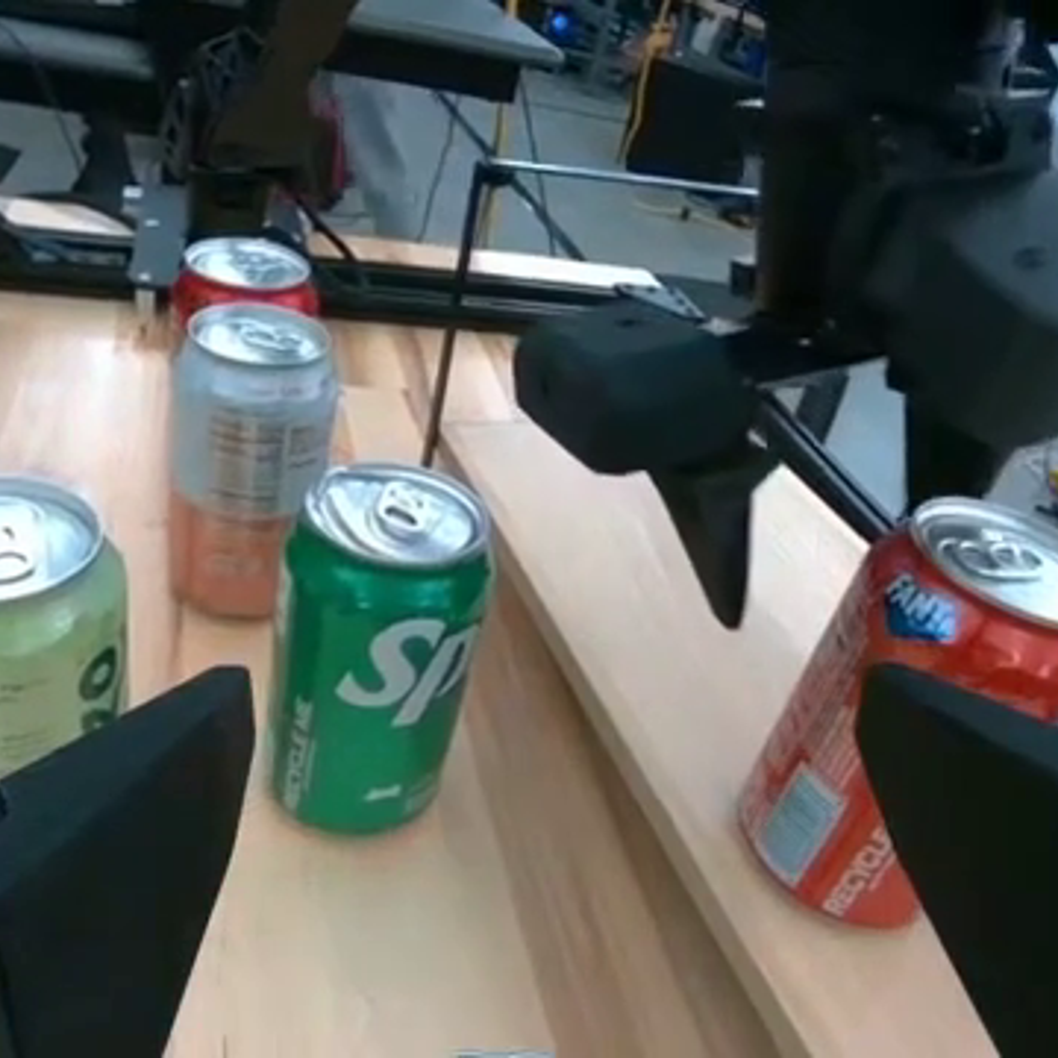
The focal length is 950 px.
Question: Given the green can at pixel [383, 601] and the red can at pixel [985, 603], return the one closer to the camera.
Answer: the red can

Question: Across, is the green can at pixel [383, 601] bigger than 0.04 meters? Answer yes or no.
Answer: yes

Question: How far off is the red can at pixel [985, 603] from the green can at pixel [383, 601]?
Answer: about 6.2 inches

